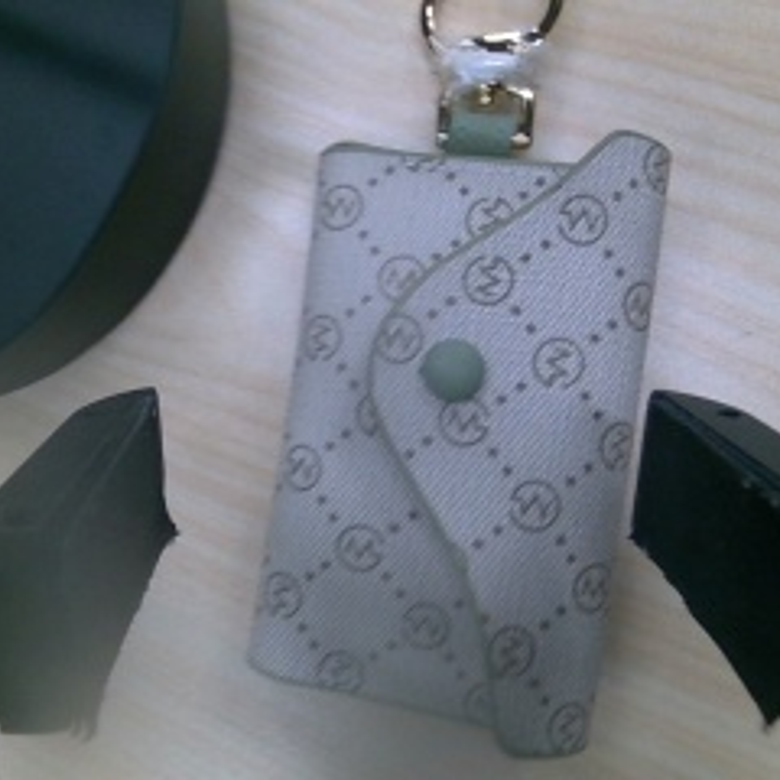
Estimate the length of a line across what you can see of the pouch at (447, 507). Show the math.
Physical span ≈ 10.0 cm
Opposite edges: (418, 707), (498, 157)
Span in the image = √((498 - 418)² + (707 - 157)²) = 556 px
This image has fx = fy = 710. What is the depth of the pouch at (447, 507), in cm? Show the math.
Distance = focal length × physical span / span in the image = 710 × 10.0 / 556 = 12.8 cm
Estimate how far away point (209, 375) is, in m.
0.154
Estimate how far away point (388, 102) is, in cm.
14.8
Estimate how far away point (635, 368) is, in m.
0.119
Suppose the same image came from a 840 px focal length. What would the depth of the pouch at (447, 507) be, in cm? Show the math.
Distance = focal length × physical span / span in the image = 840 × 10.0 / 556 = 15.1 cm
